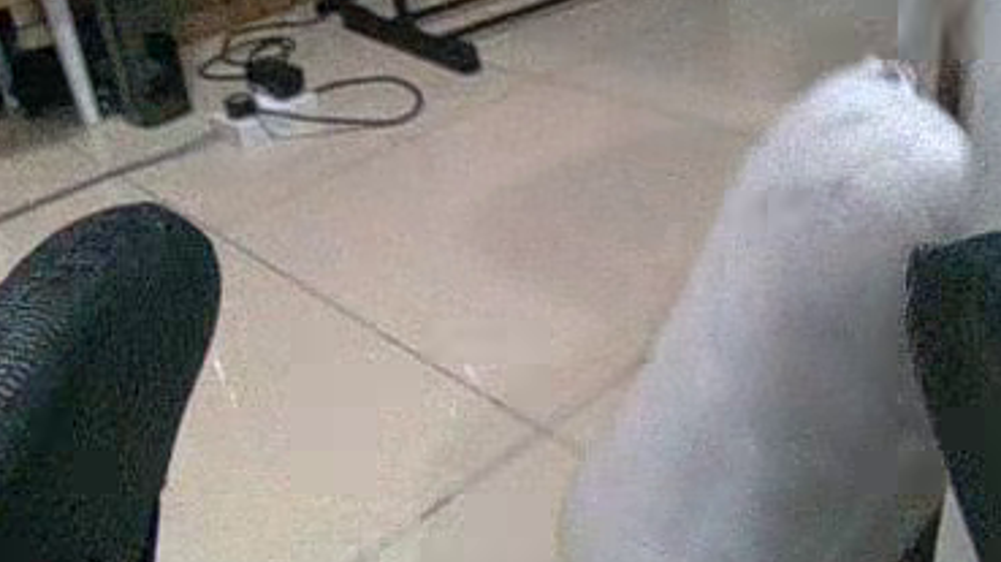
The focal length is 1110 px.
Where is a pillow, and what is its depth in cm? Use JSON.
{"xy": [763, 481], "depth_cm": 57.4}
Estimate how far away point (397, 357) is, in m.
1.031
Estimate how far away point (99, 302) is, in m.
0.077
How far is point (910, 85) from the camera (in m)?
0.637
